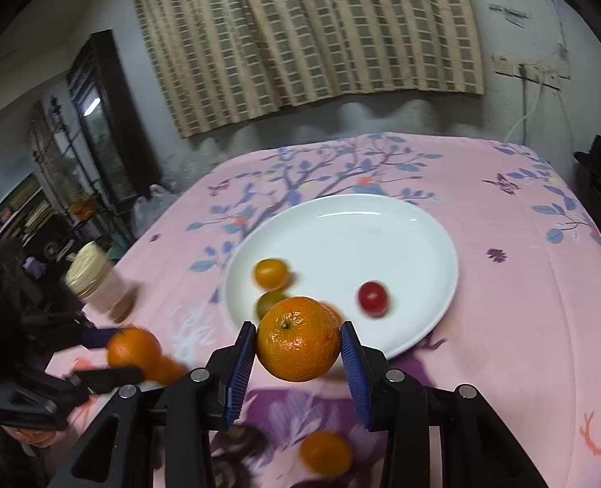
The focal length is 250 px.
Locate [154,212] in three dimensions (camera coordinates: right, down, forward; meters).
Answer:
(-0.767, -0.183, 1.161)

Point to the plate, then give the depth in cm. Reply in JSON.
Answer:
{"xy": [379, 216], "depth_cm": 32.2}

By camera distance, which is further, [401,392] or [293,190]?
[293,190]

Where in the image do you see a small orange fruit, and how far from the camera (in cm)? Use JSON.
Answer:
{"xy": [271, 273], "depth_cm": 26.4}

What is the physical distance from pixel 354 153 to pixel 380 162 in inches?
2.93

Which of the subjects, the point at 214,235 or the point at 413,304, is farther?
the point at 214,235

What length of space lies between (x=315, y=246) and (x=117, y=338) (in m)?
0.248

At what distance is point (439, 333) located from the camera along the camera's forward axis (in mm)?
189

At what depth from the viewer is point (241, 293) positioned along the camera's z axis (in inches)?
10.90

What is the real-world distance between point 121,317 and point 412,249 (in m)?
0.445

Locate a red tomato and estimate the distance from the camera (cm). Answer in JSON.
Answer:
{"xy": [373, 298], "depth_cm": 20.9}

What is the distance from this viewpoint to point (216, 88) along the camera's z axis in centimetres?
97.8

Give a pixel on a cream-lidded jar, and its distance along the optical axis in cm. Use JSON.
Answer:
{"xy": [97, 281], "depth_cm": 28.0}

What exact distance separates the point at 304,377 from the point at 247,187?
0.476 m

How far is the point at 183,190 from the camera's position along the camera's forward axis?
1.279 meters

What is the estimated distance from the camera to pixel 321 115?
974mm

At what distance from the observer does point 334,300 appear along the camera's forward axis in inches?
9.85

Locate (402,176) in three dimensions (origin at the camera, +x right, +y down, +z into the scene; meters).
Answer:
(0.180, -0.123, 0.409)

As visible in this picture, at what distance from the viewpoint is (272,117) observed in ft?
3.435

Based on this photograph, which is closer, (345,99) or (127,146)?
(345,99)

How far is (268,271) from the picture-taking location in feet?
0.868
